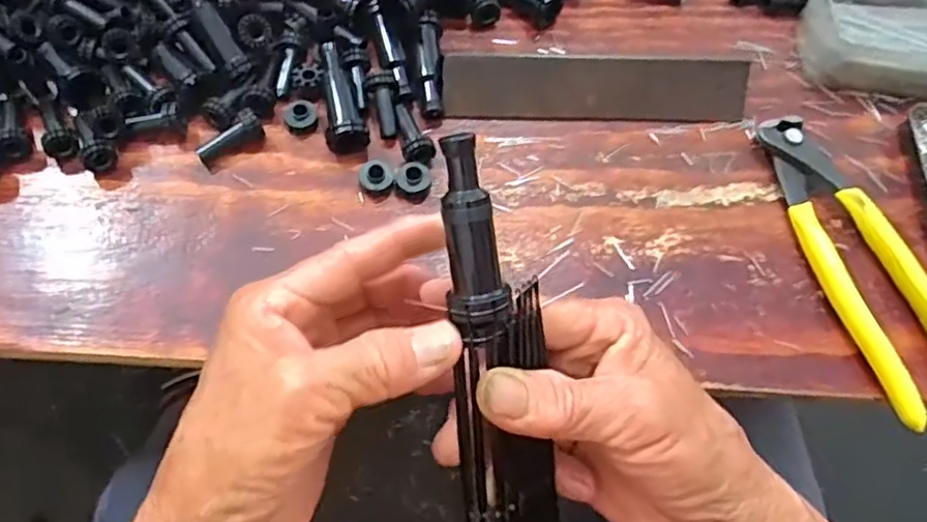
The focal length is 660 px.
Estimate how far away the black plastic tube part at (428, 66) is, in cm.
38.9
